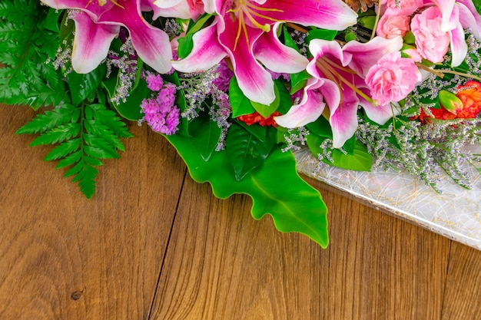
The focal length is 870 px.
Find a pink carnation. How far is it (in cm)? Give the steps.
Location: (430, 34)
Edges: (425, 10), (436, 62)
Apparent size = √((436 - 425)² + (62 - 10)²) = 53 px
True size ≈ 4.8 cm
Distance from the camera = focal length · true size / apparent size = 870 · 4.8 / 53 = 78.8 cm
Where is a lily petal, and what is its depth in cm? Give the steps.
Location: (247, 63)
Edges: (226, 19), (266, 103)
Apparent size = √((266 - 226)² + (103 - 19)²) = 93 px
True size ≈ 8.6 cm
Distance from the camera = focal length · true size / apparent size = 870 · 8.6 / 93 = 80.5 cm
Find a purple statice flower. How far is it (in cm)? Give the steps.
Location: (162, 110)
Edges: (162, 133), (164, 83)
Apparent size = √((164 - 162)² + (133 - 83)²) = 50 px
True size ≈ 4.9 cm
Distance from the camera = focal length · true size / apparent size = 870 · 4.9 / 50 = 85.3 cm
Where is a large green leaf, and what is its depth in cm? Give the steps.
Location: (262, 189)
Edges: (167, 138), (326, 221)
Apparent size = √((326 - 167)² + (221 - 138)²) = 179 px
True size ≈ 18.2 cm
Distance from the camera = focal length · true size / apparent size = 870 · 18.2 / 179 = 88.5 cm
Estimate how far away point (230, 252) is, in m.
0.897
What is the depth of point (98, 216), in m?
0.896
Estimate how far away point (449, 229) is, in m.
0.873
